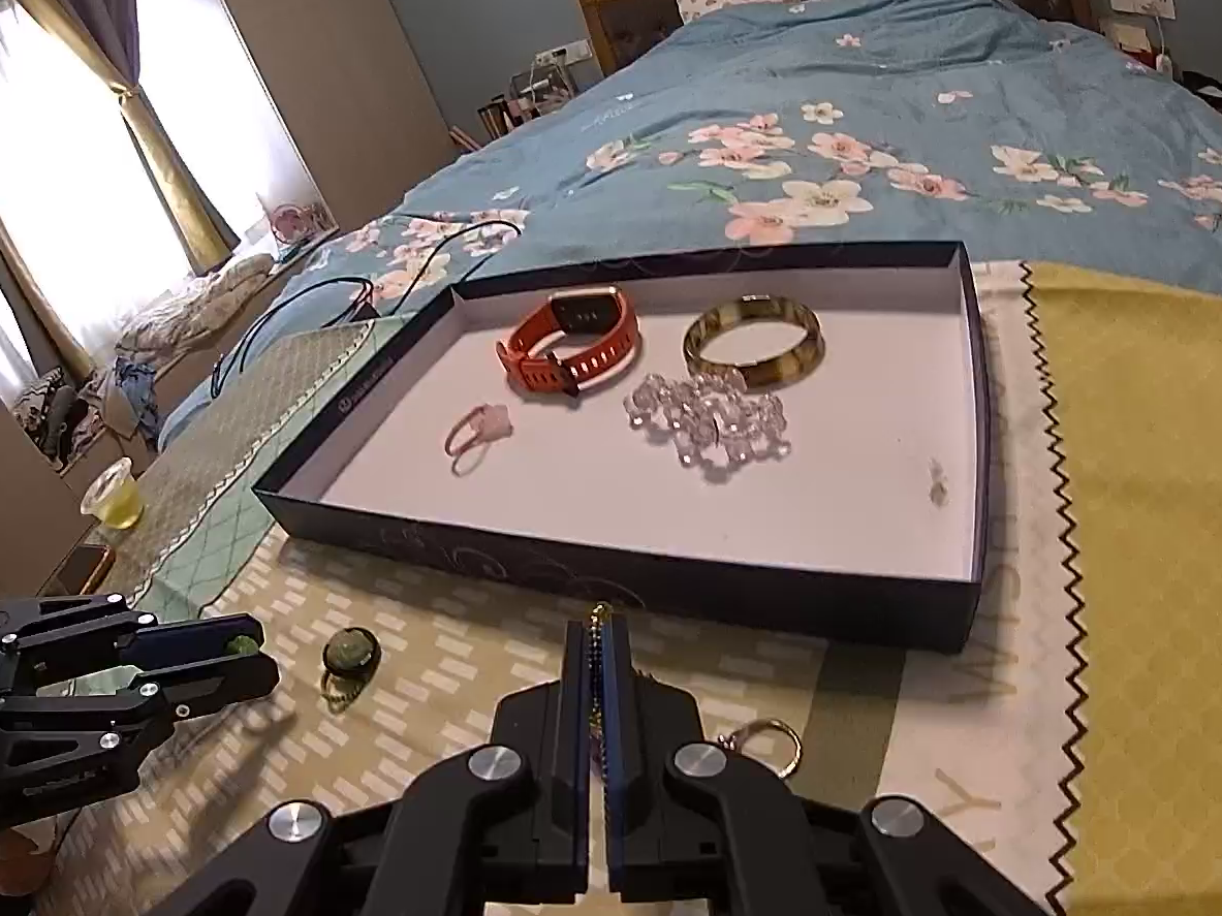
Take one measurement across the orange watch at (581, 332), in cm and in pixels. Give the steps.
Physical span ≈ 6.9 cm
Edge pixels: (512, 381), (628, 301)
Span in the image = √((628 - 512)² + (381 - 301)²) = 141 px
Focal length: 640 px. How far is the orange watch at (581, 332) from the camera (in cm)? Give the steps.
Depth = focal length · physical span / span in the image = 640 · 6.9 / 141 = 31.3 cm
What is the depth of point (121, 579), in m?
0.334
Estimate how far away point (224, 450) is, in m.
0.403
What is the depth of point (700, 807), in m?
0.073
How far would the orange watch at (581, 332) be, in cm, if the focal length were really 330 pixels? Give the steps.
Depth = focal length · physical span / span in the image = 330 · 6.9 / 141 = 16.1 cm
